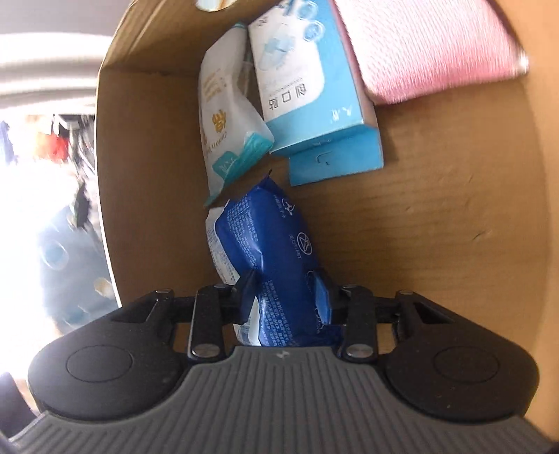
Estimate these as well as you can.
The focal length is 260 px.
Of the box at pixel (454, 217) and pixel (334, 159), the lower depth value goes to the box at pixel (454, 217).
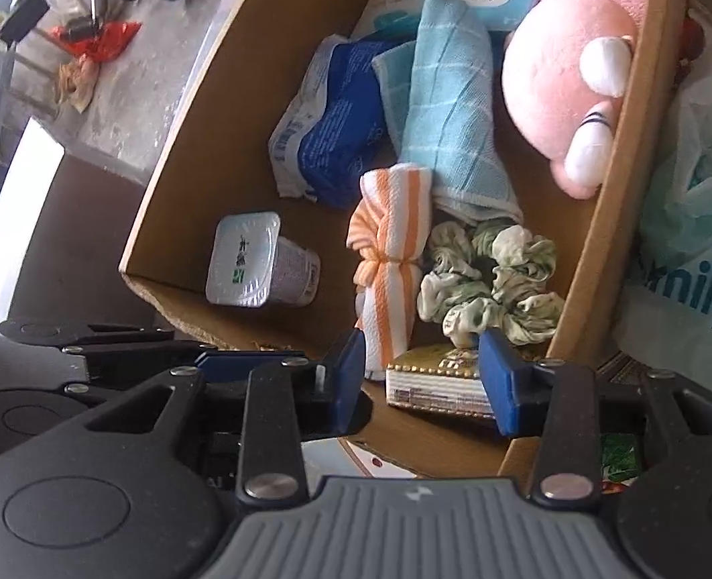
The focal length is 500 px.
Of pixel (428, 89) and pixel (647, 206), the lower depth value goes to pixel (647, 206).
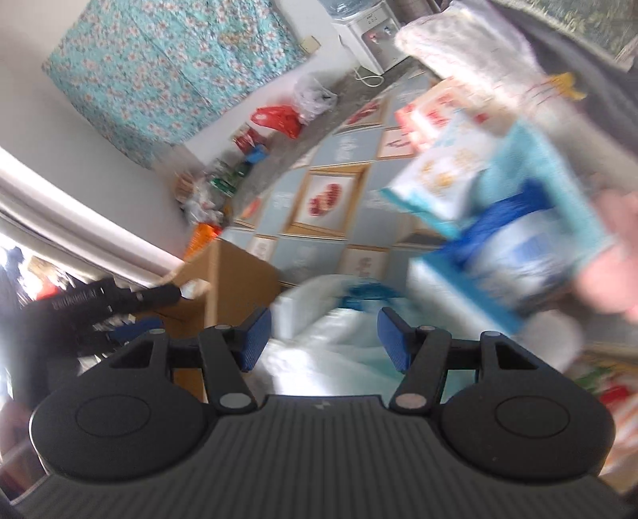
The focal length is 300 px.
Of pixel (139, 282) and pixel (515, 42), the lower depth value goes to pixel (515, 42).
